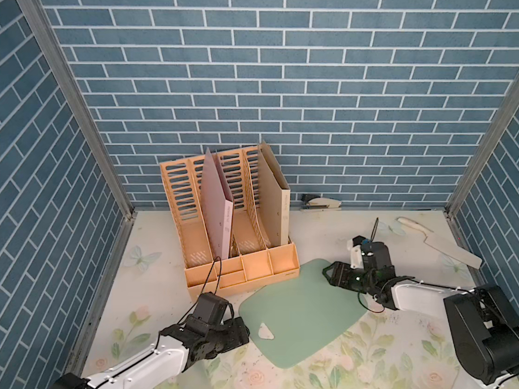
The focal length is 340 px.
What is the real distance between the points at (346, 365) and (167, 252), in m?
0.65
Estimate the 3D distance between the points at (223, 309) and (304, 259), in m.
0.42
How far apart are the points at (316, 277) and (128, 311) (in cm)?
56.0
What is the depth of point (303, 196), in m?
1.22
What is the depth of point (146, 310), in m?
0.98
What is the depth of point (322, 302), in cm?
97.6
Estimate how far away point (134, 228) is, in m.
1.18
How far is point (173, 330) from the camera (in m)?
0.65
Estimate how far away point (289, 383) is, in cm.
85.0
